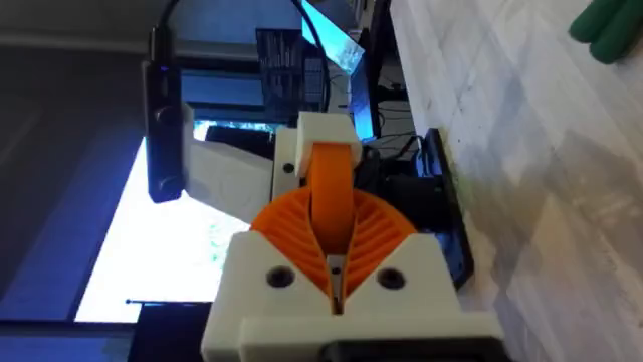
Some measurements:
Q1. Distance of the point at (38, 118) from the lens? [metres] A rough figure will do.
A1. 3.67

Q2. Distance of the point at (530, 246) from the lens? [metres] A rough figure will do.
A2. 0.28

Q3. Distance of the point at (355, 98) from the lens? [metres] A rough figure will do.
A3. 1.39

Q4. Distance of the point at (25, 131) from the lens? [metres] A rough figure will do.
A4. 3.57

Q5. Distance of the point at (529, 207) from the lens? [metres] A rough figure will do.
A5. 0.28

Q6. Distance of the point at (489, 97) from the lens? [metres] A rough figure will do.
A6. 0.36

